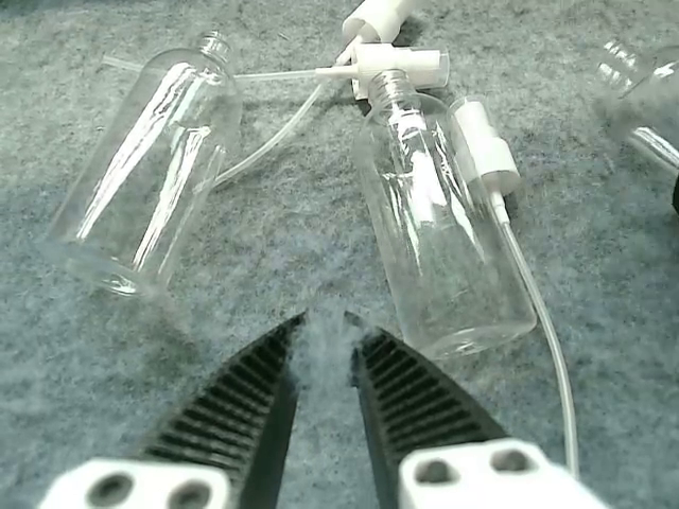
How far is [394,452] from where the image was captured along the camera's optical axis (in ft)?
0.278

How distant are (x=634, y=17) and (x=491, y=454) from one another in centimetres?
26.3

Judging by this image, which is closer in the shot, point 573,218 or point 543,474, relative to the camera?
point 543,474

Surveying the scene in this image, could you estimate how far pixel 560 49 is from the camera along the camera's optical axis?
237 mm

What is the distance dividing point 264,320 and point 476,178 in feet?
0.313

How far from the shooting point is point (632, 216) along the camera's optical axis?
19.6 cm

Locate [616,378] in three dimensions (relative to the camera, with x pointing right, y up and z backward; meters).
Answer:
(0.097, -0.043, -0.168)

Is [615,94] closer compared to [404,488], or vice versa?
[404,488]

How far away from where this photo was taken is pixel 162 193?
0.163 metres

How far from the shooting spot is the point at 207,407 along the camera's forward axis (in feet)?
0.314

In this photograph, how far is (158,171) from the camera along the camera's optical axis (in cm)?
16.3

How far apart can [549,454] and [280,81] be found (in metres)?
0.190

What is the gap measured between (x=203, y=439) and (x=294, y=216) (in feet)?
0.390

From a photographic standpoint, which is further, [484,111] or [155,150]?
[484,111]

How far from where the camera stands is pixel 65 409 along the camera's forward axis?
0.162m

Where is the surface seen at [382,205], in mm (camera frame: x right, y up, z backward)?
(15, 17, -167)

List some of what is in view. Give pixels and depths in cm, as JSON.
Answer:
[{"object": "edge bottle", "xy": [641, 91], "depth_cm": 22.5}]

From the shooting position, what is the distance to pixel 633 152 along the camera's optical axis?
210 mm
